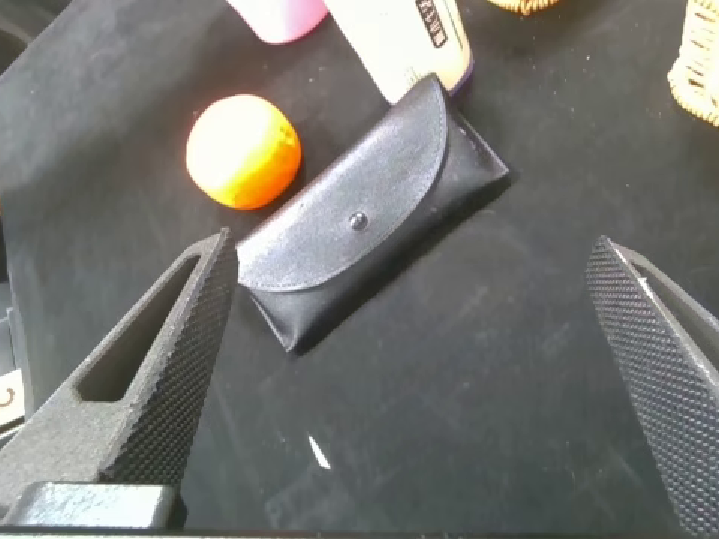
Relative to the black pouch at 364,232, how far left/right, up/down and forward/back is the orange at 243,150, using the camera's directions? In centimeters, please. 7.7 to the left, then 5.5 up, then 4.2 forward
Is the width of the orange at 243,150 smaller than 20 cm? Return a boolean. True
